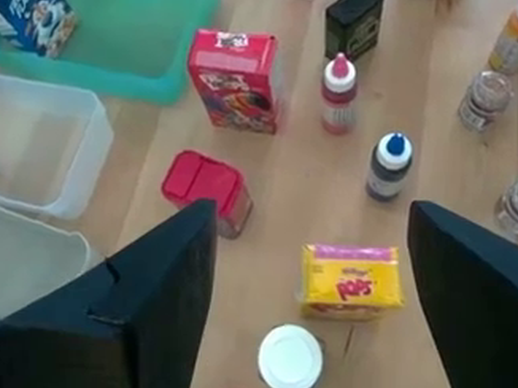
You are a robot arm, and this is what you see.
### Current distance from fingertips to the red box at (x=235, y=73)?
0.351 m.

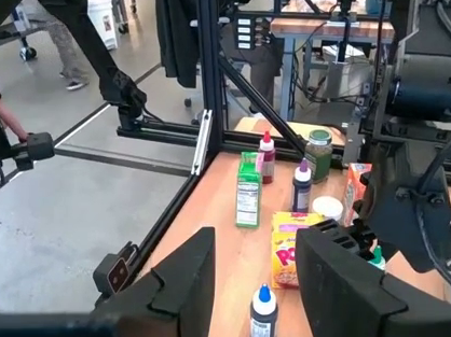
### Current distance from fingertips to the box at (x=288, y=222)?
0.377 m.

